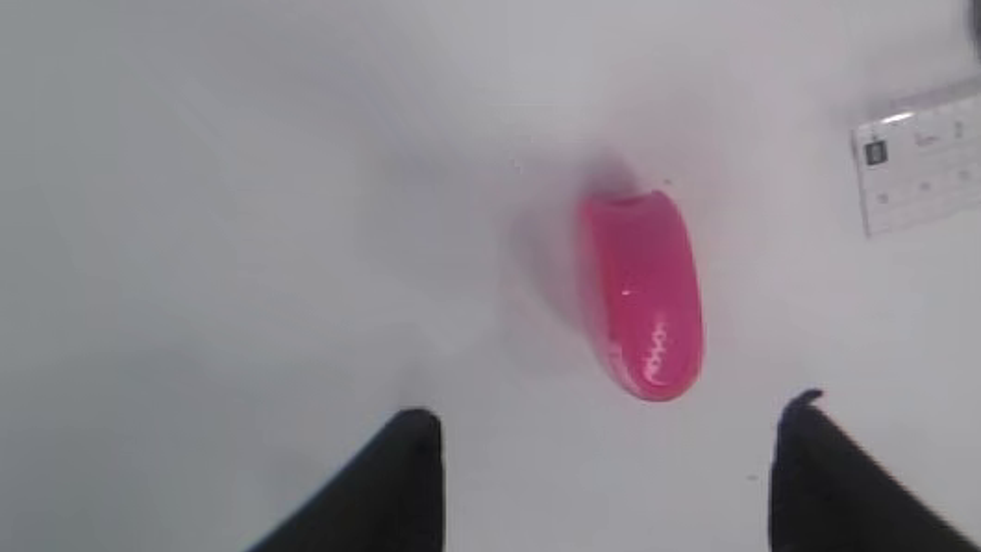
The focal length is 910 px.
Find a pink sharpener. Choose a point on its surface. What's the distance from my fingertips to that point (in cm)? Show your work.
Where the fingertips would meet: pixel (610, 472), depth ≈ 12.0 cm
Pink sharpener: pixel (643, 313), depth ≈ 16.8 cm
Ahead = object depth - fingertip depth = 16.8 - 12.0 = 4.8 cm
Right of the fingertips ≈ 0.7 cm
Down from the fingertips ≈ -1.7 cm
Distance = √(ahead² + right² + down²) = √(4.8² + 0.7² + (-1.7)²) = 5.1 cm
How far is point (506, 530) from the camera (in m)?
0.21
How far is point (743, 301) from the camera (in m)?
0.21
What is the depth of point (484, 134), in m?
0.19
